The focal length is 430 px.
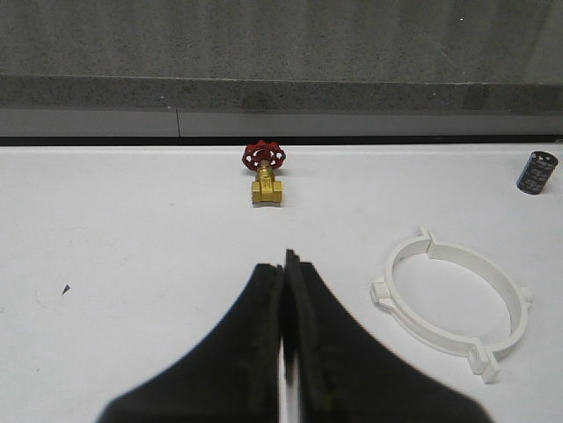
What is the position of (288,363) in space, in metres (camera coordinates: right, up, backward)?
(0.001, -0.042, -0.106)

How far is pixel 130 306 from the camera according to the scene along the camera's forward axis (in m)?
0.38

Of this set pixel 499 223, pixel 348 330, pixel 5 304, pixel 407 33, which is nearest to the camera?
pixel 348 330

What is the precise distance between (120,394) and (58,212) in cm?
22.7

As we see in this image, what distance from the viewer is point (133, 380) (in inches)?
12.99

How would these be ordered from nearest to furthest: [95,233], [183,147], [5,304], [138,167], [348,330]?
[348,330] < [5,304] < [95,233] < [138,167] < [183,147]

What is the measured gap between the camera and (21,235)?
43.7 cm

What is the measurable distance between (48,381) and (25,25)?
50.4 cm

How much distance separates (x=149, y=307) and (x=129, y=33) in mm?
406

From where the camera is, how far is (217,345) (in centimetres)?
7.8

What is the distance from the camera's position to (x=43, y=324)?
36.2 centimetres

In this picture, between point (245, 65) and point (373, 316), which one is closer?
point (373, 316)

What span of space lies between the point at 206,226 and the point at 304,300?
1.227ft

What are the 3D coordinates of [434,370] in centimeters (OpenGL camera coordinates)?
(12.2, -14.4, -35.0)

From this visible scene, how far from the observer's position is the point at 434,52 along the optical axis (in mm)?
614

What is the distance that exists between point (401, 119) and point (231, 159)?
9.36 inches

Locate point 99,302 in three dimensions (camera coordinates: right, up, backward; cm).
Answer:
(-16.0, -9.7, -38.1)

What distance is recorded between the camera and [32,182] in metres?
0.50

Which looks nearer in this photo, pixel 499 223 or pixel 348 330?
pixel 348 330

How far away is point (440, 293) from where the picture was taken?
410 millimetres

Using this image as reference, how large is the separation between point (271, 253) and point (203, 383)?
375 mm

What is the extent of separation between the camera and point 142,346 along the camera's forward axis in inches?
13.83

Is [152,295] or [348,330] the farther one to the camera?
[152,295]
